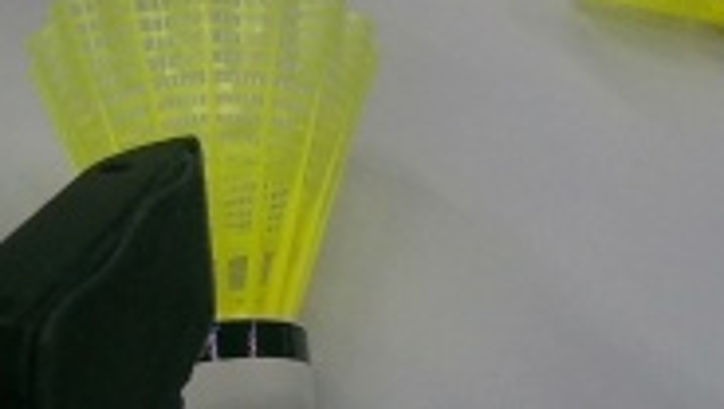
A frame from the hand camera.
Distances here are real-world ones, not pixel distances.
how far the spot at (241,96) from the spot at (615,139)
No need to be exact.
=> 116 mm
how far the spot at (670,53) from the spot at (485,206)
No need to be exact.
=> 96 mm
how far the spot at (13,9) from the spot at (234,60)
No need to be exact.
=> 100 mm
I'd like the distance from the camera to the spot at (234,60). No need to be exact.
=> 146 mm
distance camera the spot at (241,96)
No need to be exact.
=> 146 mm
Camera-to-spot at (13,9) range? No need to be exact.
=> 219 mm
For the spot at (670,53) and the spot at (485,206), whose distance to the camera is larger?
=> the spot at (670,53)
